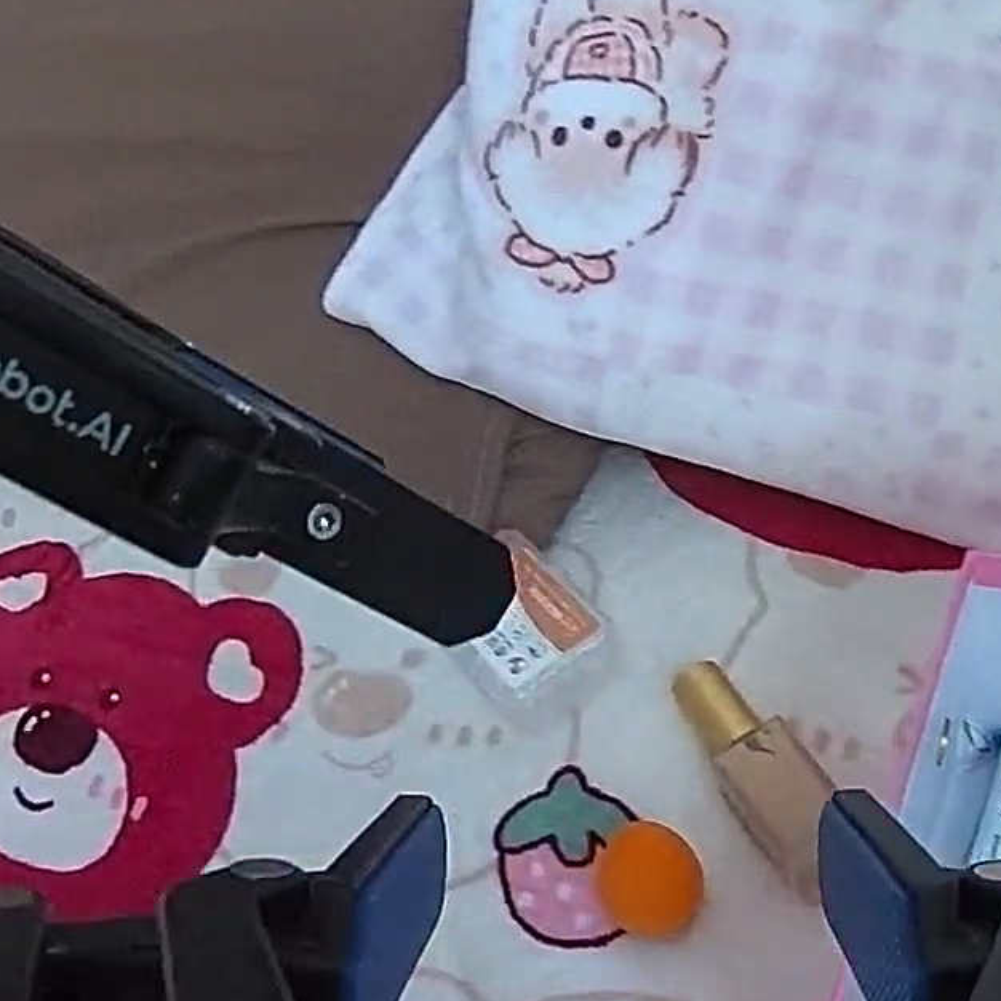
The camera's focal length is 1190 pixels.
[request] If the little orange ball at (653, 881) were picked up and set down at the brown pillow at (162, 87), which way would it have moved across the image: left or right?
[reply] left
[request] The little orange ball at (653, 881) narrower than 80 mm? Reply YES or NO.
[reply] YES
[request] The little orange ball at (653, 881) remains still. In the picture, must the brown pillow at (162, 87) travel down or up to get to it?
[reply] down
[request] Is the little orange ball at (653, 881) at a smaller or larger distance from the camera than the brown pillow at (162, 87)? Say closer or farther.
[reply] closer
